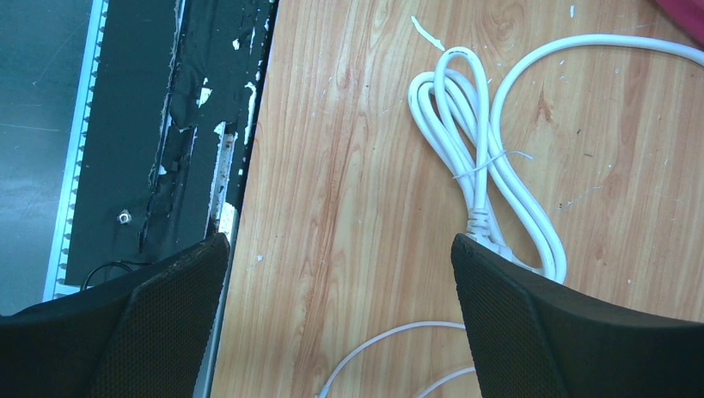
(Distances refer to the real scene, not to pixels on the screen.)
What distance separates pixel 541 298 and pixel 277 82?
23.4 centimetres

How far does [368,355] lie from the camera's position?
0.268 m

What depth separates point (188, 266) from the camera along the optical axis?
11.5cm

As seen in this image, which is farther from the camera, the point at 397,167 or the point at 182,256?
the point at 397,167

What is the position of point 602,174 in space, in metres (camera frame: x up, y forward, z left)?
(0.018, 0.265, -0.181)

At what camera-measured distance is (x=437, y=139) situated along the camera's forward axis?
0.819 feet

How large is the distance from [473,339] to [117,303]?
0.340ft

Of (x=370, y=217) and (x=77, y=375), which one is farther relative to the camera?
(x=370, y=217)

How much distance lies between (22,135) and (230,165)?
153 millimetres

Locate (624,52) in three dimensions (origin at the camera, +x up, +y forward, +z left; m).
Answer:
(0.107, 0.264, -0.198)

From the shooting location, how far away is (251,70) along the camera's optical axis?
26.7cm

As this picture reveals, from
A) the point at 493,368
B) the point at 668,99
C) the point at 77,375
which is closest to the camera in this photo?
the point at 77,375

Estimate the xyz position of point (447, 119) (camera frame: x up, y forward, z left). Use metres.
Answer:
(0.053, 0.248, -0.064)

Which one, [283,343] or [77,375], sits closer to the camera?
[77,375]

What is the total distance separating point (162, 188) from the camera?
0.874 feet

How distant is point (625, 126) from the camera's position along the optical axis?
0.264 m

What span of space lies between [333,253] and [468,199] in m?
0.102

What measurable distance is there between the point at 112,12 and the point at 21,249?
18.5 centimetres

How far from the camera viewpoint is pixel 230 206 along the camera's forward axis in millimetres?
269

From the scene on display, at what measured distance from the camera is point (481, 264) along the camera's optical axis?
0.369ft

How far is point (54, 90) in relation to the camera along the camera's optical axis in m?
0.266

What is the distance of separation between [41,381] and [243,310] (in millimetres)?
213

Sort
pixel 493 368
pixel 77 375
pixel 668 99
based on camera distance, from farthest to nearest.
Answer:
pixel 668 99 → pixel 493 368 → pixel 77 375
